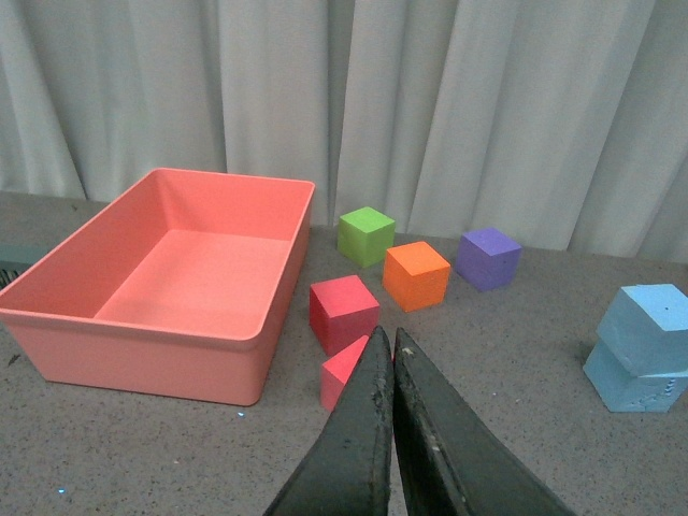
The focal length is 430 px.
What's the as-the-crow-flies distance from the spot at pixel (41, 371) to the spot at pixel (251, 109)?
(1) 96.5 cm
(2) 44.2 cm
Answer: 2
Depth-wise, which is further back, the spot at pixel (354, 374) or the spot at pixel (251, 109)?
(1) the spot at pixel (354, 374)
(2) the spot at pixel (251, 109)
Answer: 2
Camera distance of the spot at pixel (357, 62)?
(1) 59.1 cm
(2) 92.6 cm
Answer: 1
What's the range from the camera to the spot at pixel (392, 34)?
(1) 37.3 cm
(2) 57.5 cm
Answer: 2
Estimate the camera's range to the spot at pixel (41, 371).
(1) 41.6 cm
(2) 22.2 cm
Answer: 1
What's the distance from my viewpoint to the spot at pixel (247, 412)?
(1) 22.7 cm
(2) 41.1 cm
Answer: 2
